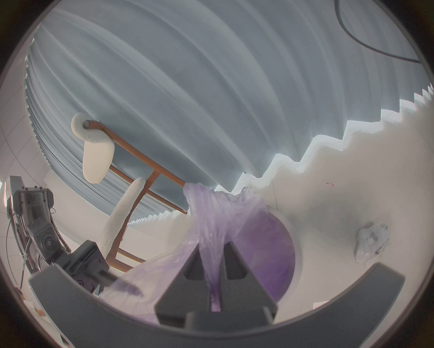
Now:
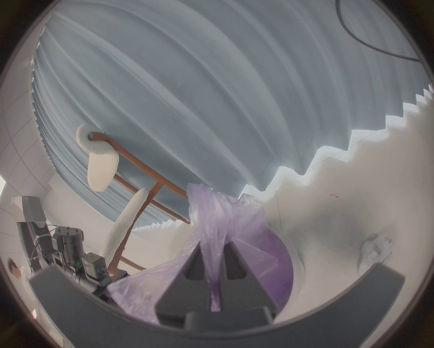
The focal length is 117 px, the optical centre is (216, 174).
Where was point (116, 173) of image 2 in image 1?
[112, 164]
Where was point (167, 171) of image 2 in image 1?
[163, 159]
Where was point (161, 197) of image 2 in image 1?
[158, 187]
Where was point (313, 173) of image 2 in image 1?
[309, 161]
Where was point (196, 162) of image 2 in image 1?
[193, 150]
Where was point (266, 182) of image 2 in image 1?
[263, 169]
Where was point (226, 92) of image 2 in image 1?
[224, 79]
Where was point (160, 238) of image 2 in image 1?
[157, 229]
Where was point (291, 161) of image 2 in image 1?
[287, 148]
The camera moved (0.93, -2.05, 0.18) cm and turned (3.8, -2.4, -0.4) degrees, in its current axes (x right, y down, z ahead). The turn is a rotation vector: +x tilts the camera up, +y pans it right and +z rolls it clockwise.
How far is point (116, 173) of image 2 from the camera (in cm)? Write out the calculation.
Same point in image 1: (112, 164)
Lens distortion: too large to triangulate
Estimated depth ≈ 56.3 cm
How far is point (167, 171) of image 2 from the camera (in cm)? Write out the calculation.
Same point in image 1: (163, 159)
Lens distortion: small
With the camera's turn undone = (163, 159) rotated by (-3.8, 2.4, 0.4) degrees = (169, 167)
Disparity in y = 167 - 171 = -4 px, too small to triangulate
Estimated depth ≈ 55.0 cm
